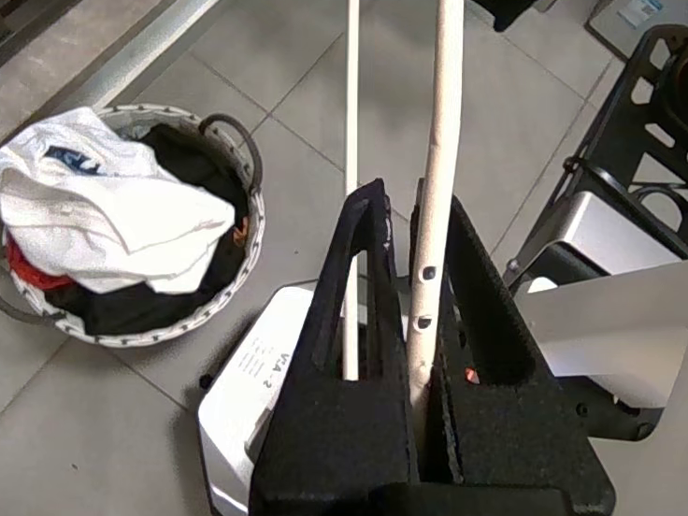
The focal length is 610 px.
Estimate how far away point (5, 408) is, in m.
1.058
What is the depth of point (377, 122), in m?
1.404
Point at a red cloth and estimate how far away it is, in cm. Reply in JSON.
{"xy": [35, 277], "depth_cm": 83.2}
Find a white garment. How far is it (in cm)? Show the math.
Pixel: (114, 225)
Endpoints: (2, 148), (201, 278)
Size in pixels = sqrt((201 - 2)^2 + (278 - 148)^2) = 238 px
Physical size ≈ 30.4 cm
Distance = focal length * physical size / size in pixels = 610 * 30.4 / 238 = 77.9 cm
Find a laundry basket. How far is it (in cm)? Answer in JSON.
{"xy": [131, 121], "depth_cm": 93.8}
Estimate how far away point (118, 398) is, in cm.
110.8
